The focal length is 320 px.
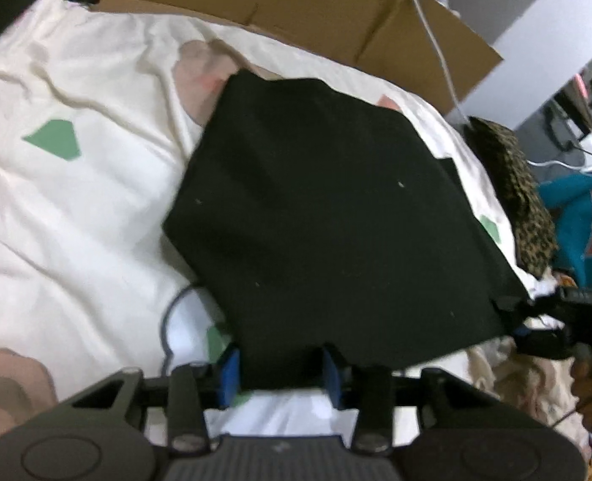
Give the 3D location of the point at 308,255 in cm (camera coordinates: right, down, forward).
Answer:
(0.7, 0.9, 18.1)

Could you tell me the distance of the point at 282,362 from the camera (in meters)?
0.148

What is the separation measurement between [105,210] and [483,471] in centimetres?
20.6

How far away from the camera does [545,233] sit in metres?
0.440

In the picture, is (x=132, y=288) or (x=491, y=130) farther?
(x=491, y=130)

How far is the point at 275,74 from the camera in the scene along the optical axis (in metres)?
0.335

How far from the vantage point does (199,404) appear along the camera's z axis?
0.230 ft

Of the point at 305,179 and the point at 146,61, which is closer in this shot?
the point at 305,179

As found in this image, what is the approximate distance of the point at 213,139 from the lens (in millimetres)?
201

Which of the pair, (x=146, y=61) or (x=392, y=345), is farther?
(x=146, y=61)

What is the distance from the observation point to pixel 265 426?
0.139m

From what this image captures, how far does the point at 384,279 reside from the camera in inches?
7.80

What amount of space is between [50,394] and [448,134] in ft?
2.057

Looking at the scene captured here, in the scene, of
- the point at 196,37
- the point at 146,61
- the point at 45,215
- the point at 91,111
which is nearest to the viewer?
the point at 45,215

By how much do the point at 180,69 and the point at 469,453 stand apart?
0.345 m

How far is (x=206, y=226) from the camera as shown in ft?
0.542

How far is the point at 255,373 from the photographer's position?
0.141 meters

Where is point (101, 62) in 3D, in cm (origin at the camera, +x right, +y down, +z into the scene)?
(-18.8, -18.4, 22.4)

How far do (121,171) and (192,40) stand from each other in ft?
0.774

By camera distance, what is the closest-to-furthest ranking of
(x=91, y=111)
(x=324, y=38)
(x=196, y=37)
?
(x=91, y=111)
(x=196, y=37)
(x=324, y=38)

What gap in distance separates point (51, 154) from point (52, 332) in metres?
0.128

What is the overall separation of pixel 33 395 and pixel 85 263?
0.078 meters

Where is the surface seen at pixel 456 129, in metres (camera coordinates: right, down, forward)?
(0.340, -0.245, 0.564)
